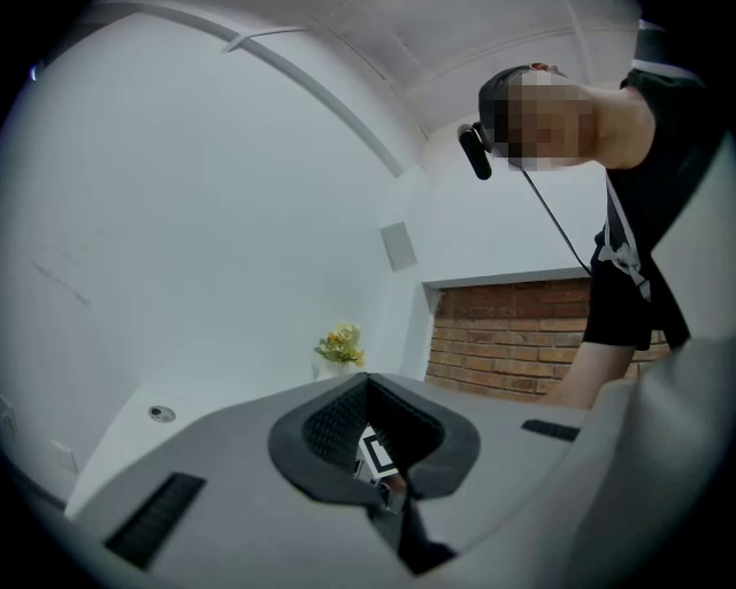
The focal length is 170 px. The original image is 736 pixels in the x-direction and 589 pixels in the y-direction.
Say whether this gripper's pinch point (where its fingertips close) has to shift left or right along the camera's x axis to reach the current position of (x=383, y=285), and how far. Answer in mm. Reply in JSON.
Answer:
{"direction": "right", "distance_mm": 65}

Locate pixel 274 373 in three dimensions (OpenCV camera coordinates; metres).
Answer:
(-0.288, 0.245, 0.467)

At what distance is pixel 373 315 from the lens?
2.506 ft

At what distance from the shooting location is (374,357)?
740mm

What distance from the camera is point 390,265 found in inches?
34.43

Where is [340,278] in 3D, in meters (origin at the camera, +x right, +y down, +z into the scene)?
(-0.106, -0.056, 0.664)

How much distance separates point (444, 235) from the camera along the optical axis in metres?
0.808

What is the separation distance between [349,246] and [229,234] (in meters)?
0.434

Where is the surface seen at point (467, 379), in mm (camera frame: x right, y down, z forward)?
(413, 357, 623)

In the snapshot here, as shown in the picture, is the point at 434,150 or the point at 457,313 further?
the point at 434,150

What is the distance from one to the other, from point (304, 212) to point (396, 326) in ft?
1.911

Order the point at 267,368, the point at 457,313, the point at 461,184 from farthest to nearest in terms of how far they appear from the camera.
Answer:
the point at 461,184, the point at 457,313, the point at 267,368

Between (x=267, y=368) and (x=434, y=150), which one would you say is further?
(x=434, y=150)

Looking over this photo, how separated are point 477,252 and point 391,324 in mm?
490

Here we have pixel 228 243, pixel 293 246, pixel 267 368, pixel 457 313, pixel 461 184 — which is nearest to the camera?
pixel 228 243

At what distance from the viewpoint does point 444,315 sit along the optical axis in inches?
31.89

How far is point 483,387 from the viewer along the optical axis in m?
0.567

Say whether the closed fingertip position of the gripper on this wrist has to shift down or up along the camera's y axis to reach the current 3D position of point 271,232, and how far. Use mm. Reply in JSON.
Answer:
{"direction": "up", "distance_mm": 243}

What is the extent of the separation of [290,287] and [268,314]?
0.110 m

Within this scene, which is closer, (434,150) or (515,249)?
(515,249)

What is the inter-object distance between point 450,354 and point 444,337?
3.39 inches

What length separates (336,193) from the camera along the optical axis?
66.3cm

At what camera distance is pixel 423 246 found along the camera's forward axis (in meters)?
0.828

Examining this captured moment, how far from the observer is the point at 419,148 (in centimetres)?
116.7

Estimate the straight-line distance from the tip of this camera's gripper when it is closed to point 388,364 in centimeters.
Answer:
63.3

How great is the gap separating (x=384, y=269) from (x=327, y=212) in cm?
37.6

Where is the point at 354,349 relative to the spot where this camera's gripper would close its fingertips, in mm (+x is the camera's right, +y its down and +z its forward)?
(-49, 114, 397)
